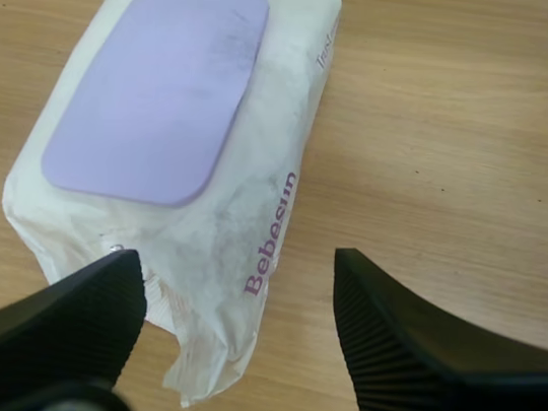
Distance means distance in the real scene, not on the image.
how far pixel (316,396) from pixel (364,233)
Answer:
~0.083m
pixel (364,233) or pixel (502,32) nearer to camera
Answer:
Pixel (364,233)
Guess how far pixel (413,107) is from the lens.
Answer:
~0.236m
